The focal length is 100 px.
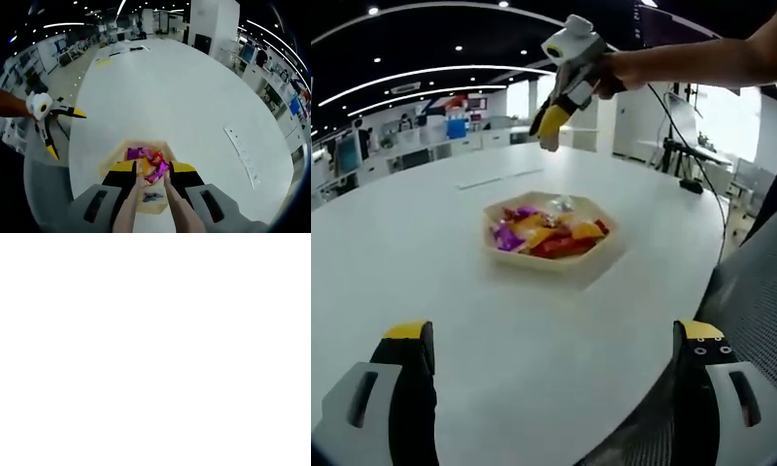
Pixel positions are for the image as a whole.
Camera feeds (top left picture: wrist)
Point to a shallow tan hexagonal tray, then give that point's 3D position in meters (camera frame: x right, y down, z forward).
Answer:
(112, 158), at (-0.121, 0.122, 0.273)

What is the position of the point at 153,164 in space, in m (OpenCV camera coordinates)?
(-0.001, 0.121, 0.244)

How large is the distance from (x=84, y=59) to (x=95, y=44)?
2.056m

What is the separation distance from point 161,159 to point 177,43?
1460 millimetres

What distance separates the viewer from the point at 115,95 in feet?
1.446

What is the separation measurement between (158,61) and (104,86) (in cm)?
43.3

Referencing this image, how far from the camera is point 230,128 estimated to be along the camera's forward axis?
1.074ft

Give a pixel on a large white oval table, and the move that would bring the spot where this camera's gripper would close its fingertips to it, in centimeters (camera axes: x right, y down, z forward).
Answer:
[184,102], offset (11.8, -11.9, 28.5)

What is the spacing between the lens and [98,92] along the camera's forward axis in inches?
18.23

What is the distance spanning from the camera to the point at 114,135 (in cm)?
32.2

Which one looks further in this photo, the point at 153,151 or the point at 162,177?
the point at 153,151

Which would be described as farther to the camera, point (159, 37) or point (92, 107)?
point (159, 37)

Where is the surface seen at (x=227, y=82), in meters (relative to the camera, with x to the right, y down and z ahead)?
(0.498, -0.235, 0.536)

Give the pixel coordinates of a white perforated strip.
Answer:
(241, 152)

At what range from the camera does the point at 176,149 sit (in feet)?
0.957

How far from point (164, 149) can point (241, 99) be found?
1.832ft

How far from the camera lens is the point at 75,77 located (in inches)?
97.92

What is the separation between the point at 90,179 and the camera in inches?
8.87

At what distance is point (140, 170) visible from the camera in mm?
234

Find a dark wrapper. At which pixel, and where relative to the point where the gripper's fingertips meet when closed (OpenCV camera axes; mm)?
(152, 197), offset (-15, 137, 66)

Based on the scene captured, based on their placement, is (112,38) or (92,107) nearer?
(92,107)
